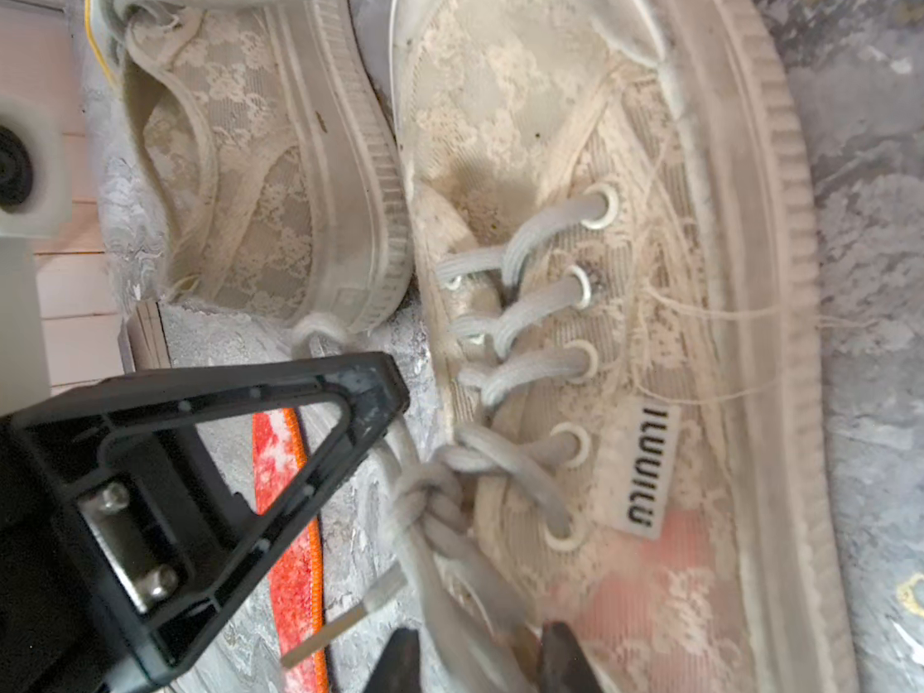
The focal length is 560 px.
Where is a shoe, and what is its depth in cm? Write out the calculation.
Location: (259, 129)
Edge pixels: (123, 100), (369, 83)
Size in pixels = √((369 − 123)² + (100 − 83)²) = 247 px
Real size ≈ 9.6 cm
Distance = focal length × real size ÷ size in pixels = 560 × 9.6 ÷ 247 = 21.8 cm
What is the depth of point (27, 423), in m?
0.113
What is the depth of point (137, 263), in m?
0.523
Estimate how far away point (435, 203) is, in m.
0.153
